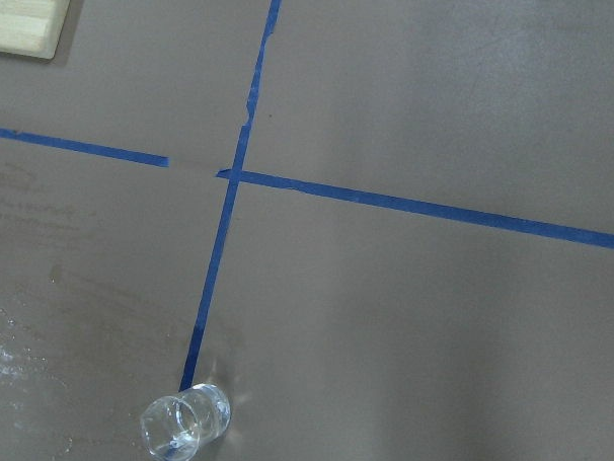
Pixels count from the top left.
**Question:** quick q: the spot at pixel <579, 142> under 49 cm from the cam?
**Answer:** Yes

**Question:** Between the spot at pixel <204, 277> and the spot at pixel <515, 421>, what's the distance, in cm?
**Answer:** Approx. 27.2 cm

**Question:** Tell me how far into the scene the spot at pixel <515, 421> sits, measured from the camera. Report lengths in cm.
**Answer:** Approx. 33.7 cm

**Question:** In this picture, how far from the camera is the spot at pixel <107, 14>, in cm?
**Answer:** Approx. 47.6 cm

